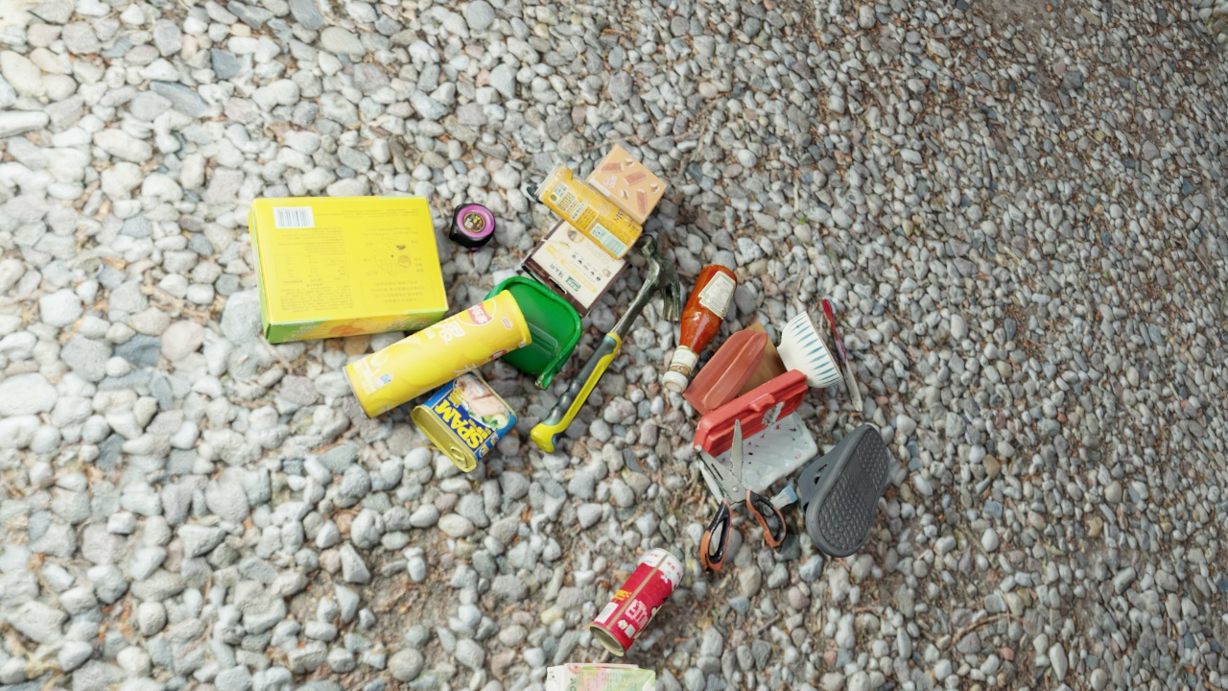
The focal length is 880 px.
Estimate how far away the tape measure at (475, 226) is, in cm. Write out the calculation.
Edge pixels: (450, 226), (495, 226)
Real size across the view ≈ 6.0 cm
Size in pixels = 495 − 450 = 45 px
Depth = focal length × real size ÷ size in pixels = 880 × 6.0 ÷ 45 = 117.3 cm
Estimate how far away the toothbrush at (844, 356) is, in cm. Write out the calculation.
Edge pixels: (824, 298), (859, 412)
Real size across the view ≈ 18.7 cm
Size in pixels = √((859 − 824)² + (412 − 298)²) = 119 px
Depth = focal length × real size ÷ size in pixels = 880 × 18.7 ÷ 119 = 138.3 cm
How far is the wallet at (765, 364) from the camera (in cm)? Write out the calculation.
Edge pixels: (755, 320), (755, 387)
Real size across the view ≈ 9.9 cm
Size in pixels = 387 − 320 = 67 px
Depth = focal length × real size ÷ size in pixels = 880 × 9.9 ÷ 67 = 130.0 cm
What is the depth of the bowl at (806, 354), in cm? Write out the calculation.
Edge pixels: (787, 322), (826, 387)
Real size across the view ≈ 11.3 cm
Size in pixels = √((826 − 787)² + (387 − 322)²) = 76 px
Depth = focal length × real size ÷ size in pixels = 880 × 11.3 ÷ 76 = 130.8 cm
